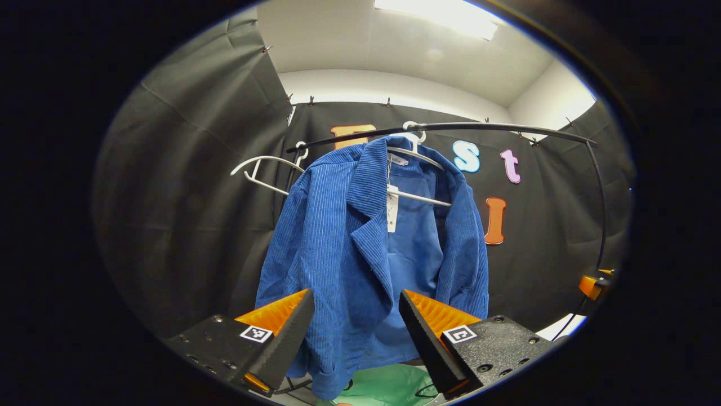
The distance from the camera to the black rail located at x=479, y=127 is 29.7 cm.
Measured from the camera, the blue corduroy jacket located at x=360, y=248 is 23.9 cm away.
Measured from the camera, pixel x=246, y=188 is 77.2 cm away.
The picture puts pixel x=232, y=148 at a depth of 60.5 cm.
